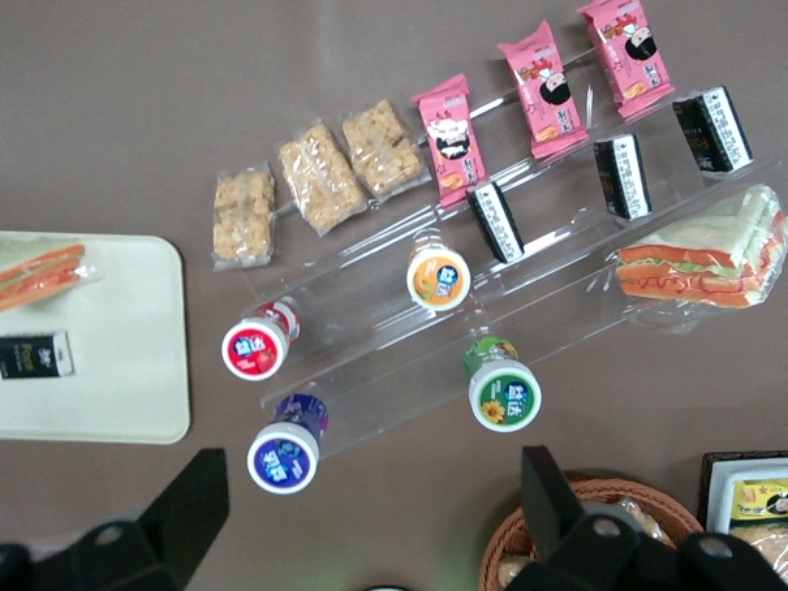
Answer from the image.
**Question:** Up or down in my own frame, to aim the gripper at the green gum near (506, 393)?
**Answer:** down

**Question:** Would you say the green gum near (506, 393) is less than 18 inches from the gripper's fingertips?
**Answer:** yes

